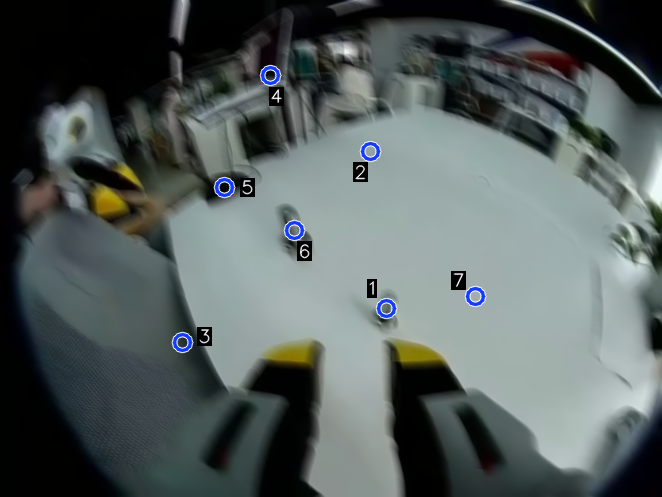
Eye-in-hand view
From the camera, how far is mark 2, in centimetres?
Approximately 51.9 centimeters.
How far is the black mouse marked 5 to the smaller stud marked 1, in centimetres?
Approximately 42.2 centimeters.
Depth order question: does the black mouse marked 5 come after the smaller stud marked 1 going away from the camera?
Yes.
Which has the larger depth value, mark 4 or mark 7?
Mark 4.
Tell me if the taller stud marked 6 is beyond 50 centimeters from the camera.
No.
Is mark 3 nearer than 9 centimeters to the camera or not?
No.
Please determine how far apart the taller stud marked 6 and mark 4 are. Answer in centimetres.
Approximately 56.9 centimeters.
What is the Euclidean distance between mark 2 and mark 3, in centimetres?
Approximately 56.2 centimeters.
